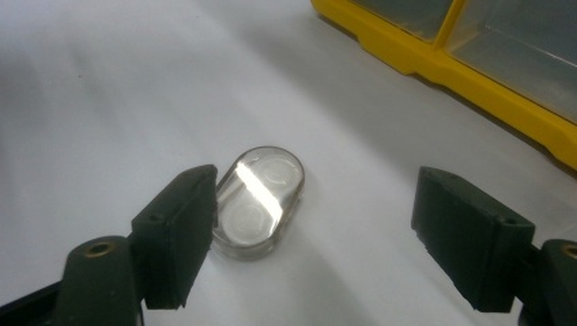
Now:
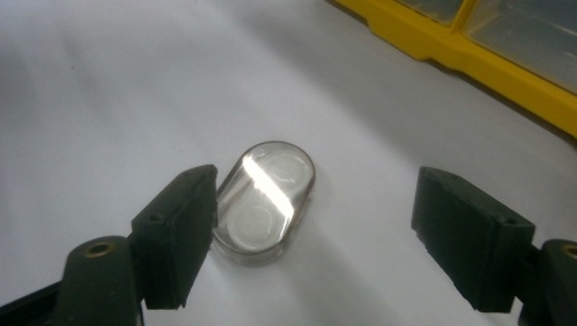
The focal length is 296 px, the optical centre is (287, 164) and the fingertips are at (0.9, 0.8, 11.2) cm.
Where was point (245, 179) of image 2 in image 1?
[239, 182]
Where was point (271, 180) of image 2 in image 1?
[262, 183]
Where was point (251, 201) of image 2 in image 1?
[244, 201]
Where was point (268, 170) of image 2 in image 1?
[261, 173]
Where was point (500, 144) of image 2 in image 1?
[479, 153]
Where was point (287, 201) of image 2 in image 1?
[276, 203]
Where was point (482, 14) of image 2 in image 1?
[462, 33]
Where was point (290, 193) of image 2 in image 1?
[281, 194]
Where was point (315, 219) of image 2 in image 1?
[303, 218]
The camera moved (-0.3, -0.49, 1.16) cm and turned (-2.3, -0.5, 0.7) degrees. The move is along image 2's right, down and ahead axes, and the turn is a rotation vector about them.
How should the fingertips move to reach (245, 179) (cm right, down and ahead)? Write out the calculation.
Same point in image 1: (239, 182)
Lens distortion: small
With the camera's turn undone = (239, 182) rotated by (2.3, 0.5, -0.7) degrees = (242, 171)
Shift in y = 171 - 179 = -8 px, too small to triangulate
Depth ≈ 14.4 cm
Right of the camera = (x - centre x) · depth / focal length = (245 - 287) · 14.4 / 296 = -2.0 cm
Down from the camera = (y - centre y) · depth / focal length = (179 - 164) · 14.4 / 296 = 0.7 cm
From the fingertips = (right, down, depth) - fingertips = (-2.0, 0.7, 14.4) - (0.9, 0.8, 11.2) = (-2.9, -0.1, 3.2) cm
Would the fingertips close on that exact spot? no
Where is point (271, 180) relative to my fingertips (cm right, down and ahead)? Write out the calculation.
Same point in image 1: (262, 183)
Lens distortion: small
With the camera's turn undone = (262, 183) rotated by (2.3, 0.5, -0.7) degrees = (265, 171)
Shift in y = 171 - 180 = -9 px, too small to triangulate
Depth ≈ 14.3 cm
Right of the camera = (x - centre x) · depth / focal length = (271 - 287) · 14.3 / 296 = -0.8 cm
Down from the camera = (y - centre y) · depth / focal length = (180 - 164) · 14.3 / 296 = 0.8 cm
From the fingertips = (right, down, depth) - fingertips = (-0.8, 0.8, 14.3) - (0.9, 0.8, 11.2) = (-1.7, 0.0, 3.1) cm
Would the fingertips close on that exact spot? no
